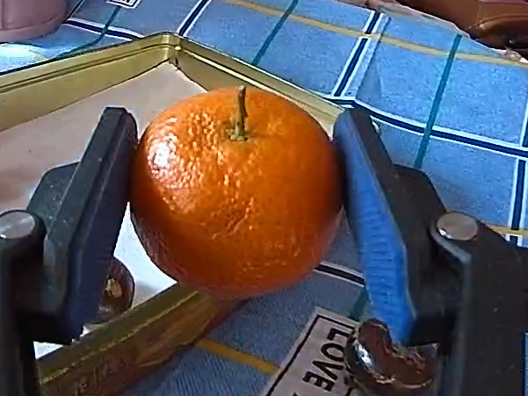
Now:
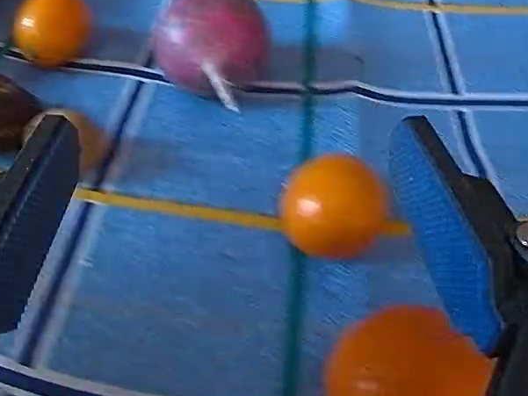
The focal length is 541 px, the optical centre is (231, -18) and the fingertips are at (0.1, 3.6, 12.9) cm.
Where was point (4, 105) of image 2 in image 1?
[426, 363]
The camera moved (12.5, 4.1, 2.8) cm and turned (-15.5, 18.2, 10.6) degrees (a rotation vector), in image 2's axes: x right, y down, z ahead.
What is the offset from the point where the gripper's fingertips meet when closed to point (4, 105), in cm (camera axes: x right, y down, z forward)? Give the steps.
In image 1: (426, 363)
Lens distortion: too large to triangulate
Estimated depth ≈ 19.1 cm
Right of the camera ≈ -8.7 cm
Down from the camera ≈ 4.8 cm
From the fingertips = (right, down, depth) - fingertips = (-8.7, 4.8, 19.1) - (0.1, 3.6, 12.9) = (-8.8, 1.2, 6.2) cm
Would the fingertips close on that exact spot? no
